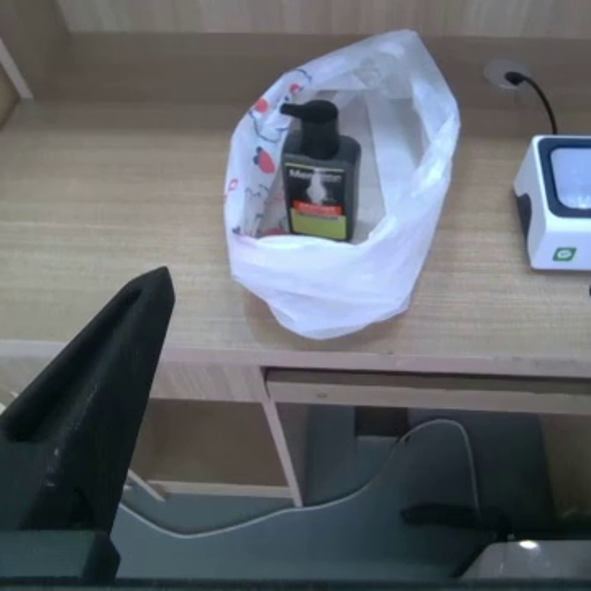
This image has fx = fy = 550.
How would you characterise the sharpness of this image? Somewhat soft and slightly blurry.
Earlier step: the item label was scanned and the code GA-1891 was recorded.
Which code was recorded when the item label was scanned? The recorded code was GA-1891.
Before I do anything, I need to know how wide the shopping bag @ (347, 281) is. Answer in a sentence. Width-wise, the shopping bag @ (347, 281) comes in at 18.8cm.
Give me the depth of the shopping bag @ (347, 281). Answer in a sentence. The distance from the camera to the shopping bag @ (347, 281) comes out to 40.4cm.
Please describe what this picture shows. The picture shows an open white plastic bag holding a dark pump bottle on a light wood-toned desk, with a white device to the right and a black gripper finger in the left foreground.
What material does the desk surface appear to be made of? The desk surface appears to be made of wood or a wood-look laminate.
